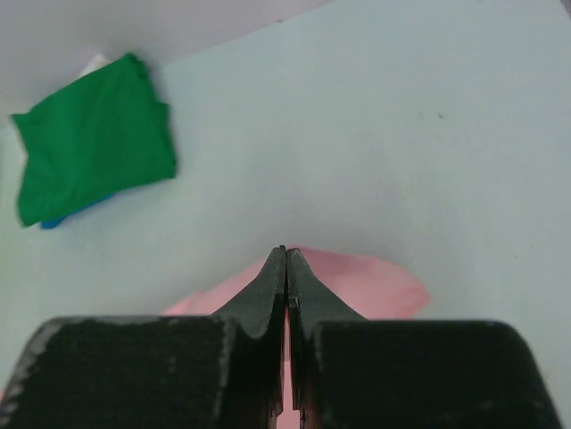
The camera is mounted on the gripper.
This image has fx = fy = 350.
Q1. Calculate the distance from the surface at [554, 288] to the surface at [352, 63]. Use mm. Return JSON.
A1. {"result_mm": 360}

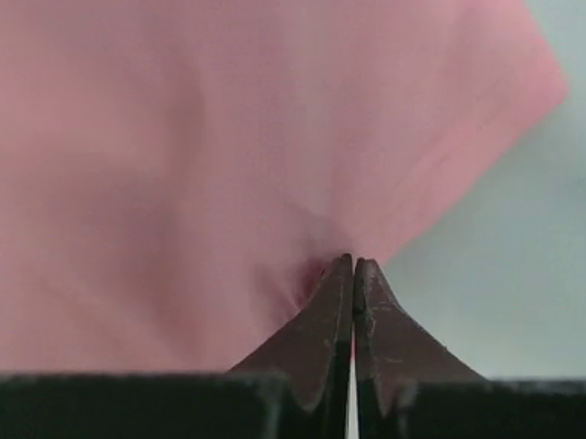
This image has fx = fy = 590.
Q2. Calculate the distance from the surface at [185, 359] to the surface at [299, 338]. Use mm. Return JSON.
A2. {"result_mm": 99}

